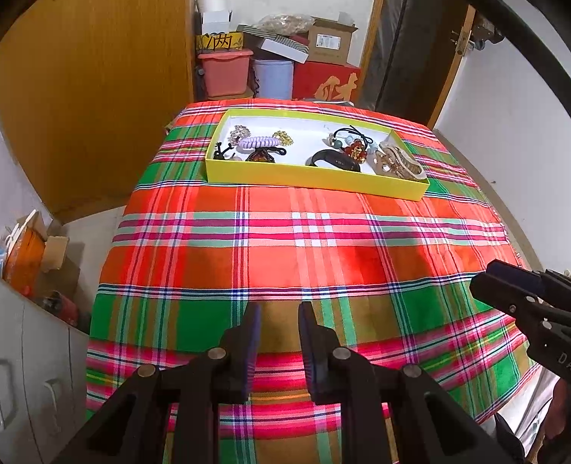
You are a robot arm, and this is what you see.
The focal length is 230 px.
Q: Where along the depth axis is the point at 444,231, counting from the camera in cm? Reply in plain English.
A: The camera is 25.4 cm from the point at 444,231.
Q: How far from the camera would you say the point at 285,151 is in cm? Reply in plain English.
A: About 30.3 cm.
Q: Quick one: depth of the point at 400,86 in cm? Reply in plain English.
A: Roughly 154.5 cm from the viewpoint.
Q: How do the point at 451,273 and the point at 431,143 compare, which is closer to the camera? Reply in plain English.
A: It looks like the point at 451,273 is nearer.
